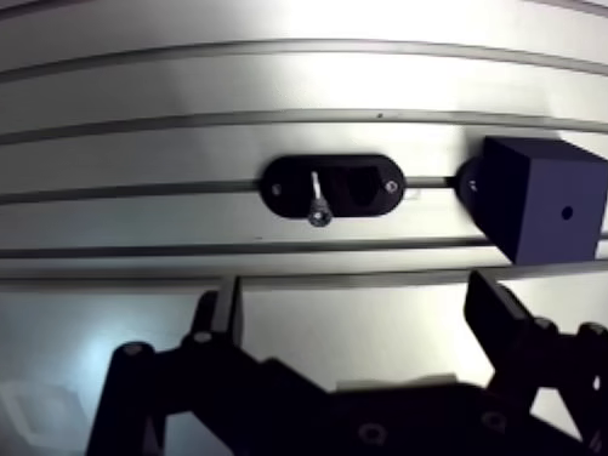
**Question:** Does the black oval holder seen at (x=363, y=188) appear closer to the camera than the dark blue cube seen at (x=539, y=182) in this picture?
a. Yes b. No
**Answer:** b. No

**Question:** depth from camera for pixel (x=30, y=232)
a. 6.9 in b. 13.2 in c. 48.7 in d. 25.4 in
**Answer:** b. 13.2 in

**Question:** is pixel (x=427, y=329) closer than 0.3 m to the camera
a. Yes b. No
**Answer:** b. No

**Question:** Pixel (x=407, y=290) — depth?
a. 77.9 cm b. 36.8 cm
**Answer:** b. 36.8 cm

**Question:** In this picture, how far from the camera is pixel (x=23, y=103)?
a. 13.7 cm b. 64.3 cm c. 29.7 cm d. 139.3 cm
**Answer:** c. 29.7 cm

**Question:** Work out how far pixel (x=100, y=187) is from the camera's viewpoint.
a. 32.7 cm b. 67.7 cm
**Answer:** a. 32.7 cm

